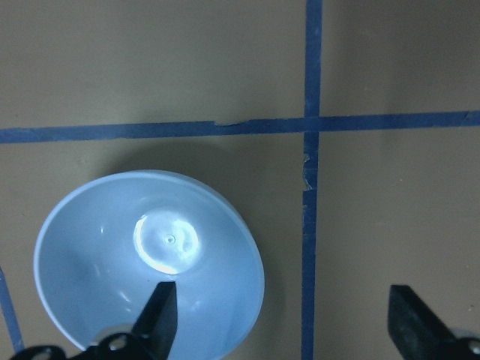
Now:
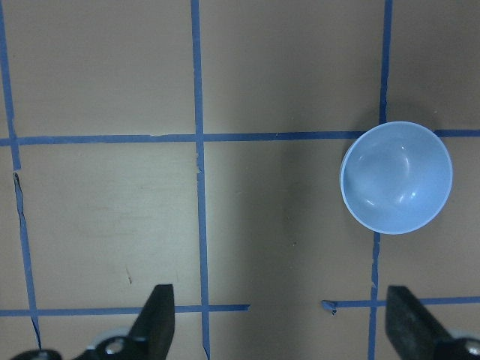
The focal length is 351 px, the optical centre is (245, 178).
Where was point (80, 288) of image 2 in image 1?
out of view
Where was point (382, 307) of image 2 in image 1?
out of view
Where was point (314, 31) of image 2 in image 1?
out of view
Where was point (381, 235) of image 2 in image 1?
out of view
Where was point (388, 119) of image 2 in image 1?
out of view
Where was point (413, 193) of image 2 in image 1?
out of view
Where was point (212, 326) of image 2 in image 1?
out of view
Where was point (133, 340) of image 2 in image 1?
on the gripper
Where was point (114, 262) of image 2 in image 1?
hidden
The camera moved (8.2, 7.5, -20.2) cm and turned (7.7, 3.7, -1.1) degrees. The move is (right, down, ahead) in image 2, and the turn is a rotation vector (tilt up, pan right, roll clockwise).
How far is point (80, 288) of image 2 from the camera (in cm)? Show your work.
Same point in image 1: out of view, so can't triangulate
Estimated depth ~ 49.7 cm
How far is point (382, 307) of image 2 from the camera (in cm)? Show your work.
Same point in image 1: out of view, so can't triangulate
Estimated depth ~ 51.1 cm
